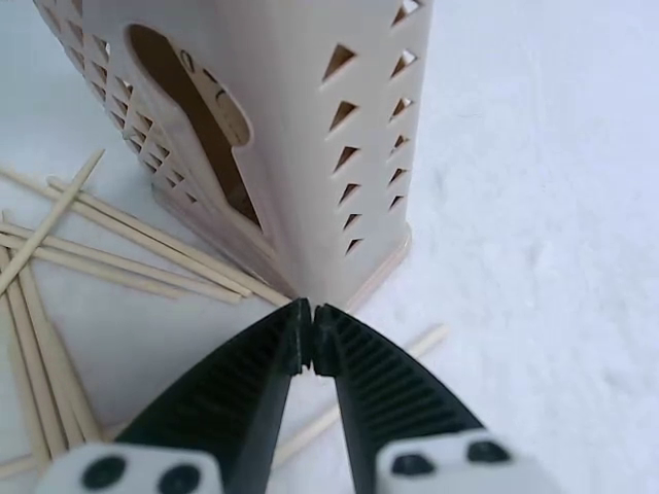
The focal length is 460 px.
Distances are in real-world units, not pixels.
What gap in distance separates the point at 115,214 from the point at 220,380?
19.6 cm

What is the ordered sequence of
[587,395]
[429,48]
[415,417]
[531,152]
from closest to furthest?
[415,417], [587,395], [531,152], [429,48]

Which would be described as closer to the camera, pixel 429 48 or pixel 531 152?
pixel 531 152

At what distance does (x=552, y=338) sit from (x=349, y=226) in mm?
109

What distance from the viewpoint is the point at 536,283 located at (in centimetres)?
21.9

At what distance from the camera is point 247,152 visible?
0.415 feet

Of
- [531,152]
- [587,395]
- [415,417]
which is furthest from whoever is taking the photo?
[531,152]

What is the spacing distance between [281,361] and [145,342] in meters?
0.132

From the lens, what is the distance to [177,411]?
8.9 cm

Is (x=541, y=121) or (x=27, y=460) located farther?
(x=541, y=121)

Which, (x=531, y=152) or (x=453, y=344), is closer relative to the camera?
(x=453, y=344)

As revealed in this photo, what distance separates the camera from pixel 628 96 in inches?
11.12

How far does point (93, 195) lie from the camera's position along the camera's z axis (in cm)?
27.2

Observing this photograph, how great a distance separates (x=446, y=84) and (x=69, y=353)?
263 mm

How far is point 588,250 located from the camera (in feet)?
0.744

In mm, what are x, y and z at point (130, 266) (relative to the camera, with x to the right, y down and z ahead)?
(-108, 10, 241)

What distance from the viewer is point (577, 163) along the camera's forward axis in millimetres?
257

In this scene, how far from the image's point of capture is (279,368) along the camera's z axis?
109 millimetres

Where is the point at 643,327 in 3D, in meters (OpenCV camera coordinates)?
(0.133, 0.035, 0.204)

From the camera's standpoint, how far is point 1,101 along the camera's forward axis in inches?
12.94

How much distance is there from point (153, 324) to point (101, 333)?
0.025m

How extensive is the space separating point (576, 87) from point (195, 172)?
0.241 metres

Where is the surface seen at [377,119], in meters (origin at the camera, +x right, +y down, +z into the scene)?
(0.011, -0.038, 0.137)
